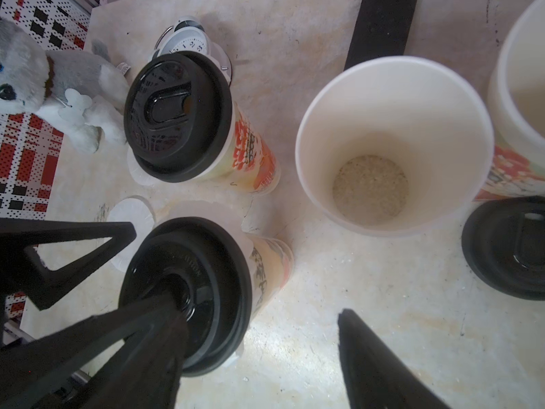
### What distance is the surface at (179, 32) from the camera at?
13in

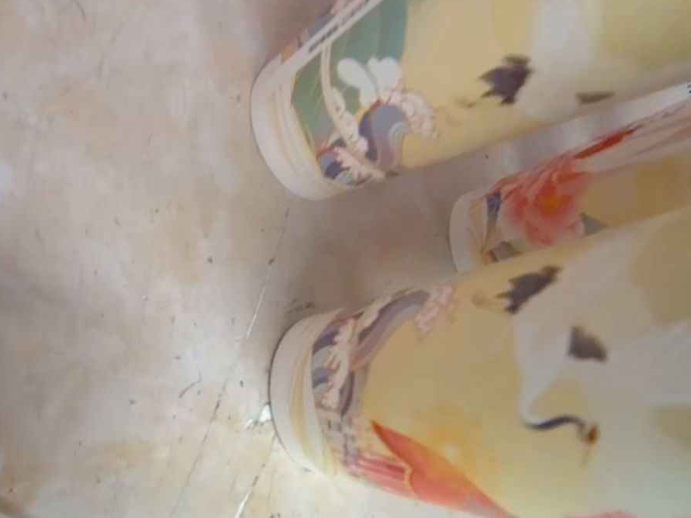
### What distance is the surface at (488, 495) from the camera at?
6in

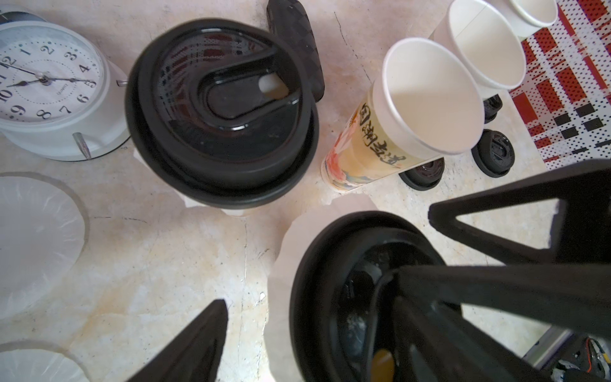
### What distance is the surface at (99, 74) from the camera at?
8in

